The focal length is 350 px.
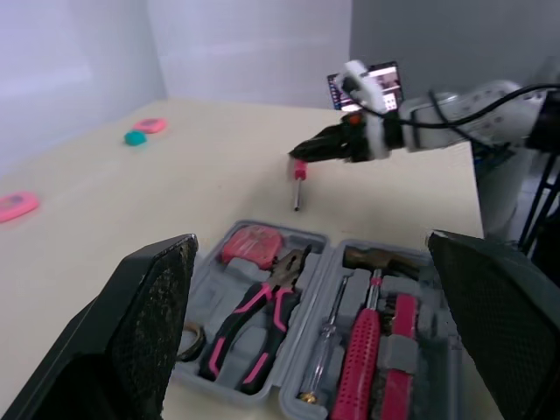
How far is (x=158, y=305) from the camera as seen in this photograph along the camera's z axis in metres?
0.072

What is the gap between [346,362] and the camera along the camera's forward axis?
0.847ft

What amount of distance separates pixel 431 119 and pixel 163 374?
0.352 meters

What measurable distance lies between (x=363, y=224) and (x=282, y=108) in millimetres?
472

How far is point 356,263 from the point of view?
34.7 cm

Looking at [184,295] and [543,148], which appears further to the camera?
[543,148]

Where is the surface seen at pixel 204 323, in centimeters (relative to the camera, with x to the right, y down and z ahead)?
(-6.8, 9.8, 30.0)

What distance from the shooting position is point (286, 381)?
24.6 cm

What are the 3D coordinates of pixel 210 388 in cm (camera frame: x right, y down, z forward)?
(-5.3, 13.2, 25.4)

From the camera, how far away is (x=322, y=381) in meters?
0.248

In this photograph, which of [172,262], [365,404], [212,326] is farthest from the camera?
[212,326]

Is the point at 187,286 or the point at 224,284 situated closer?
the point at 187,286

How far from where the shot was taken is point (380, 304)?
12.04 inches

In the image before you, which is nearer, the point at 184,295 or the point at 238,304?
the point at 184,295

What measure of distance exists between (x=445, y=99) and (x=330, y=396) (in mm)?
297

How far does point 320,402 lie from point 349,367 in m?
0.033

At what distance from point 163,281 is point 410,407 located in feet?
0.722

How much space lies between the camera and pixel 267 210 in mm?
458

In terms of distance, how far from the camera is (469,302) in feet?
0.267

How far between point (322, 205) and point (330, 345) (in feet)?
0.723

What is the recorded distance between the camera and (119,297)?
6.3cm

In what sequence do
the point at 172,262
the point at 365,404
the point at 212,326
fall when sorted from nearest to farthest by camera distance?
the point at 172,262 < the point at 365,404 < the point at 212,326

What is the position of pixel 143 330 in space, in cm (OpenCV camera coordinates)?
(-2.6, 2.3, 6.5)
